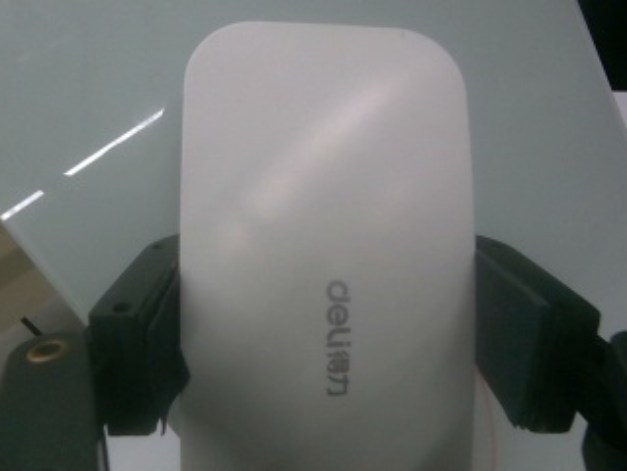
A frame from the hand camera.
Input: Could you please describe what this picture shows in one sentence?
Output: A white, round-cornered object marked "deli" sits between two dark gripper fingers, above a pale, glossy surface.
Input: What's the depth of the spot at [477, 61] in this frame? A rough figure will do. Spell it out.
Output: Fifteen centimetres
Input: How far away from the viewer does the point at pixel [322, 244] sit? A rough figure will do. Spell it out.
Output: Nine centimetres
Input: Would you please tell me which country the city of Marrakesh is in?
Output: Marrakesh is in Morocco.
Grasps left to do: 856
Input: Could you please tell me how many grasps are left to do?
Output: There are 856 grasps left to do.
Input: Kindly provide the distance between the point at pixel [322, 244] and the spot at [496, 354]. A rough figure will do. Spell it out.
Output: Four centimetres
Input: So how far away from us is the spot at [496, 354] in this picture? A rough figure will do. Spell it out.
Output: Eight centimetres
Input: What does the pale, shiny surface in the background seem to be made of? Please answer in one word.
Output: Glass
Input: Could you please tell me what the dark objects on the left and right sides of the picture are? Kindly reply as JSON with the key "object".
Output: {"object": "gripper fingers"}
